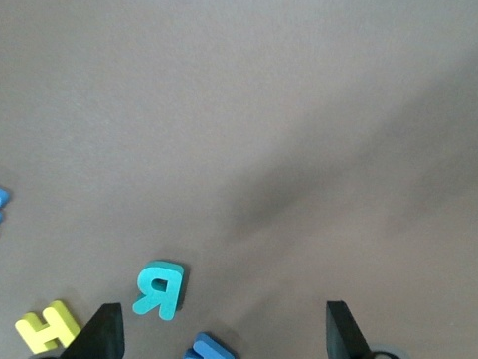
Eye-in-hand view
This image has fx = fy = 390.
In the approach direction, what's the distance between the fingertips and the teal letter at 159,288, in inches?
I'd say 2.5 in.
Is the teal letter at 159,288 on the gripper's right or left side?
For the teal letter at 159,288, it's left.
